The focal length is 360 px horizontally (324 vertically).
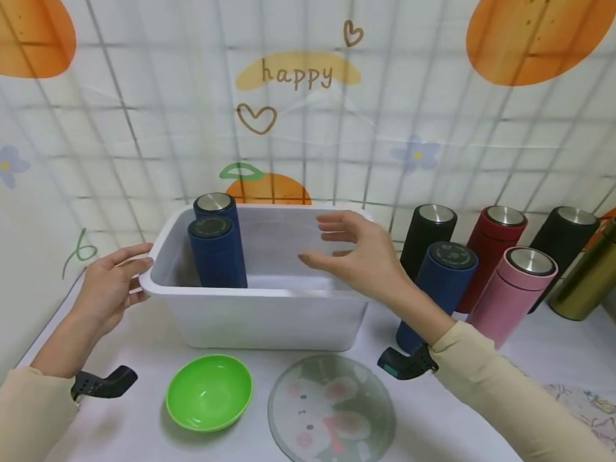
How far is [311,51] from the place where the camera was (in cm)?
45.5

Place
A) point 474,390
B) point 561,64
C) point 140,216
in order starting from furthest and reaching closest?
point 140,216 → point 561,64 → point 474,390

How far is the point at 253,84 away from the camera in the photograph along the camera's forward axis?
480 millimetres

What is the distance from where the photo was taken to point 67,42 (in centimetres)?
44.0

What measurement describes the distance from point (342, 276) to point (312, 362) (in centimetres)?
25.6

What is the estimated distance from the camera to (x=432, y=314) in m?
0.36

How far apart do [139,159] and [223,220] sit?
0.19 metres

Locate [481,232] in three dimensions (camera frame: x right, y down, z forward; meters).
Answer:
(0.271, 0.003, 0.574)

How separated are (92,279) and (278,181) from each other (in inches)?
12.22

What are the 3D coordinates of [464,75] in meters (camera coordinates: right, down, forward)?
(0.194, -0.215, 0.457)

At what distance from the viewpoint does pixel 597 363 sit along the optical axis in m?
0.59

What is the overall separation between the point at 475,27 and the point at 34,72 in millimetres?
551

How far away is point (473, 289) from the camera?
61.6cm

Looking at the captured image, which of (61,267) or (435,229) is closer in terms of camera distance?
(435,229)

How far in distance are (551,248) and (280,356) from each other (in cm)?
47.8

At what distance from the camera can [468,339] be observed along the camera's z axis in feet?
1.13

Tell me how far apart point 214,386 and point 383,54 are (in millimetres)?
533

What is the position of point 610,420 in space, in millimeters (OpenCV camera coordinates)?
(424, 295, 514)

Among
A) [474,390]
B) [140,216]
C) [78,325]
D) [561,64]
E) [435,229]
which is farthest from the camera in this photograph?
[140,216]

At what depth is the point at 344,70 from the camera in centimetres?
47.1

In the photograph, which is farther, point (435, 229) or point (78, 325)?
point (435, 229)

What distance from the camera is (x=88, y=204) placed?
2.078 ft

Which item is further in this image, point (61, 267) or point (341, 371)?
point (61, 267)
